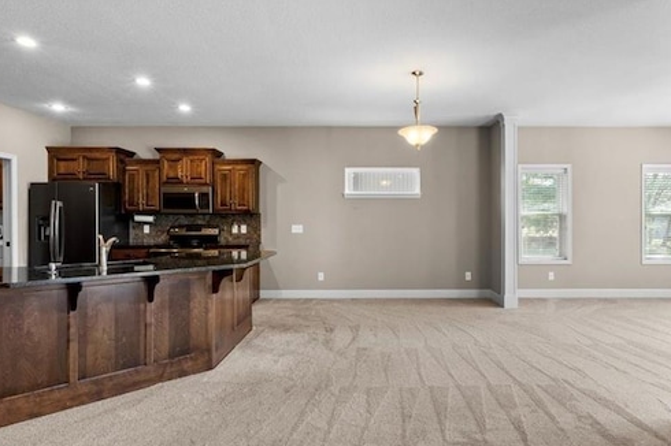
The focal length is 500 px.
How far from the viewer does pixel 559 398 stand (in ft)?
11.7

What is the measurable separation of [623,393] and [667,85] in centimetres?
383

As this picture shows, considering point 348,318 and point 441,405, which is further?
point 348,318

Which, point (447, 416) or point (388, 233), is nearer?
point (447, 416)

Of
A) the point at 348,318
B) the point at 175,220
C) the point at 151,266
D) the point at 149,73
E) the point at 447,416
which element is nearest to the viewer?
the point at 447,416

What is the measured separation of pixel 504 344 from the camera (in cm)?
509

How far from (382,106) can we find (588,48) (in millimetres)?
2587

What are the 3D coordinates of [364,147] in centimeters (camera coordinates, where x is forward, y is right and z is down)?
(799, 46, -122)

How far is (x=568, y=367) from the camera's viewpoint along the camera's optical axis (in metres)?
4.32

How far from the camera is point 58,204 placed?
205 inches

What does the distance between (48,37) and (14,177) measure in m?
3.26

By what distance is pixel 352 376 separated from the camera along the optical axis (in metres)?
3.98

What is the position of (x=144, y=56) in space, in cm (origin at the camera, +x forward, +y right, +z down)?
(448, -177, -154)

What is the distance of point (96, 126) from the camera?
7.75 meters

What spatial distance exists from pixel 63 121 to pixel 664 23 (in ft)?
24.5

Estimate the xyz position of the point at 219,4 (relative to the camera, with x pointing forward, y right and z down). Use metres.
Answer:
(3.41, -0.81, -1.52)

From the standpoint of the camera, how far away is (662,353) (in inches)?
190

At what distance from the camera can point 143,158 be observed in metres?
7.74

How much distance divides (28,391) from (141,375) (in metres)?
0.77

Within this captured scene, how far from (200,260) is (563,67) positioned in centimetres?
398

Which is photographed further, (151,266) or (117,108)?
(117,108)

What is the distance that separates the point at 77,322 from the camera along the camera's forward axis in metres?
3.30

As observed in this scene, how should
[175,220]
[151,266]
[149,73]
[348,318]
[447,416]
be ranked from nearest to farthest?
1. [447,416]
2. [151,266]
3. [149,73]
4. [348,318]
5. [175,220]
